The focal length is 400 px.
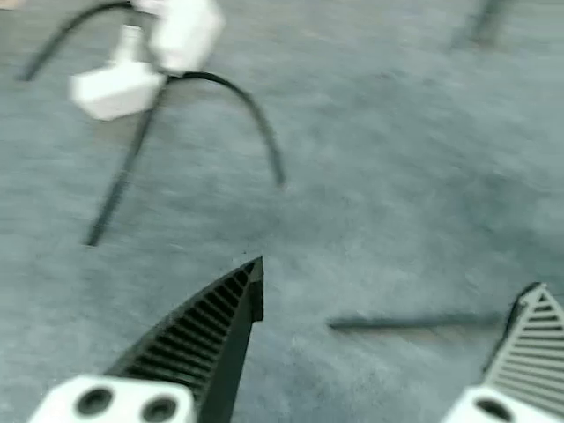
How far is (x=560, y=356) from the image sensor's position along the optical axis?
0.085 meters

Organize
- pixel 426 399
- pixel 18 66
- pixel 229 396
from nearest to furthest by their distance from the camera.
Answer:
pixel 229 396
pixel 426 399
pixel 18 66

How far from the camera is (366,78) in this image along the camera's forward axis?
0.761 ft

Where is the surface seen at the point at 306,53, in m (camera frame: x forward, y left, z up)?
(0.247, -0.015, 0.098)

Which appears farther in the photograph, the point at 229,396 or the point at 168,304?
the point at 168,304

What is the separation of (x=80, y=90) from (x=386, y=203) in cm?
20.4

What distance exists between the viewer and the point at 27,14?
33.0 centimetres

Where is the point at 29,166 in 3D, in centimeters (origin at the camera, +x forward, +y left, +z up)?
(28.9, 18.3, 3.3)

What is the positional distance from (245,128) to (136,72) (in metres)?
0.078

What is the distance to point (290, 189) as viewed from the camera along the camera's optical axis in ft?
0.753

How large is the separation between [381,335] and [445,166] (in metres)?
0.093

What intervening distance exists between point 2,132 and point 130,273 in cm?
16.7

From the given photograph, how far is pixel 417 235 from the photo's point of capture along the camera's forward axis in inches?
8.04

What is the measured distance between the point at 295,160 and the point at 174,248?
3.56 inches

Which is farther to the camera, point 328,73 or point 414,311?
point 328,73

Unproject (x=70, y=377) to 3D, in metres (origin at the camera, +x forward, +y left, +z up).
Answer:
(0.240, 0.127, -0.100)

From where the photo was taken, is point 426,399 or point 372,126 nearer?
point 426,399

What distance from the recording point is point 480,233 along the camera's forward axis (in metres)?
0.197

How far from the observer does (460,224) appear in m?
0.200

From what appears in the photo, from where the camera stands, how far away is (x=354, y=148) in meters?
0.224

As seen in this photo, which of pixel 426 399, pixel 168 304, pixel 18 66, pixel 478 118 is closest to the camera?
pixel 426 399

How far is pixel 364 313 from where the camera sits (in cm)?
20.3

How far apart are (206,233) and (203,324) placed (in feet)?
0.466
